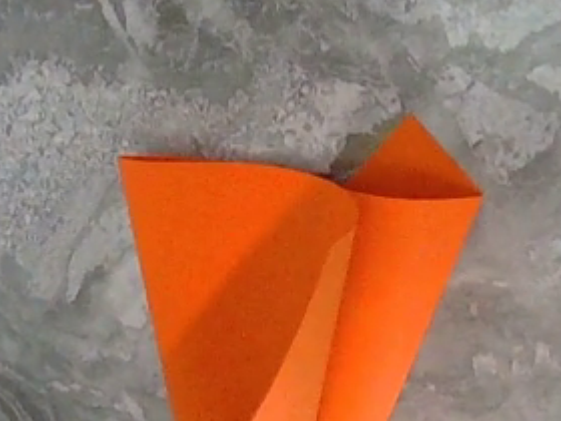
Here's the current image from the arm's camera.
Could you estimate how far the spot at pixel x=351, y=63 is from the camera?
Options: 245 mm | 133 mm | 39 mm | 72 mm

133 mm

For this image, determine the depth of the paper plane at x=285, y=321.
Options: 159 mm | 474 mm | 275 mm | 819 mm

159 mm

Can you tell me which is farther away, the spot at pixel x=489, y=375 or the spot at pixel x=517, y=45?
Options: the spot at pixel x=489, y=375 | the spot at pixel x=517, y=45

the spot at pixel x=489, y=375

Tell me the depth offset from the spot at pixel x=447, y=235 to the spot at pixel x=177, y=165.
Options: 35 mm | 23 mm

35 mm

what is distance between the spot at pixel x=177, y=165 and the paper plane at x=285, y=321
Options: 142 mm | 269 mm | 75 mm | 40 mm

40 mm

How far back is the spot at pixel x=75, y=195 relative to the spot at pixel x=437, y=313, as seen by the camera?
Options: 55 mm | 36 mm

55 mm

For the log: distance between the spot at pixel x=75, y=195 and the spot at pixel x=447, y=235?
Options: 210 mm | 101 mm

101 mm

